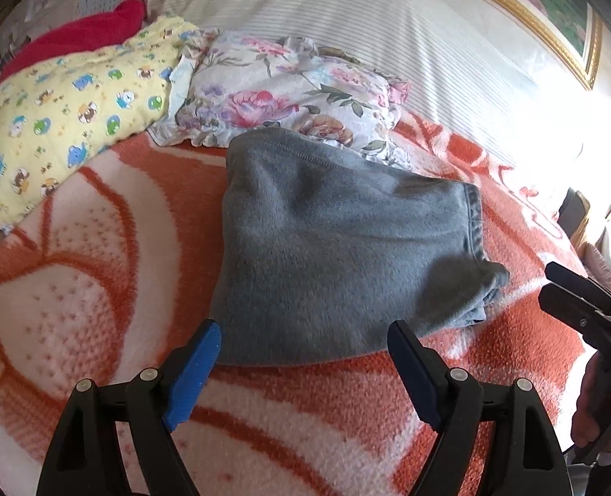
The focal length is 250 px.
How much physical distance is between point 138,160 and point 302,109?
0.863ft

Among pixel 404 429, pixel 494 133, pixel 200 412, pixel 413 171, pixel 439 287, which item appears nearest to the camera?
pixel 200 412

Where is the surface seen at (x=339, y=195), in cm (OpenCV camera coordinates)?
(3.1, -4.8, 22.8)

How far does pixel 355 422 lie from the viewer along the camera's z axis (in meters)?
0.17

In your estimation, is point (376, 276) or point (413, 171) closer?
point (376, 276)

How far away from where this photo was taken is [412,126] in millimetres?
509

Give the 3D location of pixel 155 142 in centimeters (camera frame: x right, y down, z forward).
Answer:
(-23.4, -16.7, 32.3)

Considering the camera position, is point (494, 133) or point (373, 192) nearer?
point (373, 192)

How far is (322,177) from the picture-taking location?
0.755 feet

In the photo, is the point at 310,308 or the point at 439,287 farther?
the point at 439,287

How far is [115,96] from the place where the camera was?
235mm

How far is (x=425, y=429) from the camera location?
172 millimetres

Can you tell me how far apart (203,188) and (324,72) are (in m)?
0.30

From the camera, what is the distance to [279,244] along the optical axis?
18.8 centimetres

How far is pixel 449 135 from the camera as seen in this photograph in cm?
51.8

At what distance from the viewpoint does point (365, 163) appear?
0.932 ft

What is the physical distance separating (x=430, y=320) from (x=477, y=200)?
0.649 feet

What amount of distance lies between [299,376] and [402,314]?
3.93 inches

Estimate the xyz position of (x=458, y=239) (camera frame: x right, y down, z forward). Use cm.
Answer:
(18.1, -1.2, 26.2)

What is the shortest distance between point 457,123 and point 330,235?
0.56 meters

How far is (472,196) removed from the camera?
284 mm

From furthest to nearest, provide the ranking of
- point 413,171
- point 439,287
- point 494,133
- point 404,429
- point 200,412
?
point 494,133, point 413,171, point 439,287, point 404,429, point 200,412

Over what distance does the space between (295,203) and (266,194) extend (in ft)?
0.09
